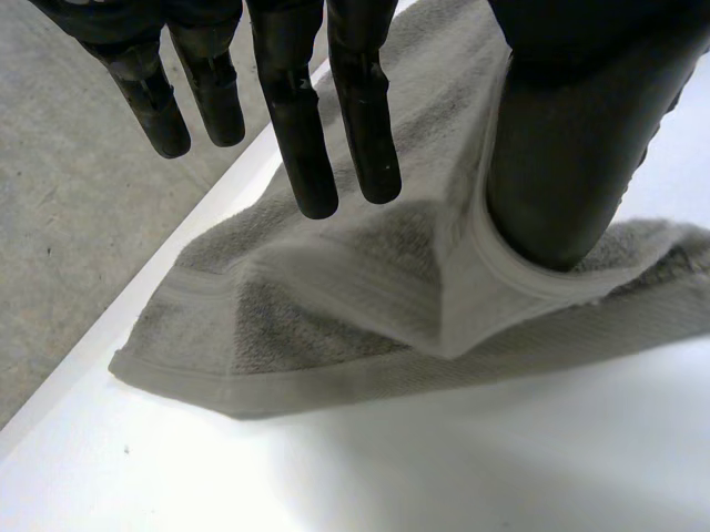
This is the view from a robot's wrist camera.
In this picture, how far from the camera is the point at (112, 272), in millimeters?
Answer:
595 mm
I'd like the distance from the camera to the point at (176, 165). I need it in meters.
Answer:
0.648 m
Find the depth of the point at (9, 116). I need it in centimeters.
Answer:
52.1 cm
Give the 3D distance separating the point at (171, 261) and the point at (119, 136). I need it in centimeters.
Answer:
19.8 cm
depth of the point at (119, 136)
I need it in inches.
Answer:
23.5 in
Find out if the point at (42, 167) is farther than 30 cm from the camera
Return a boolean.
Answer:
true
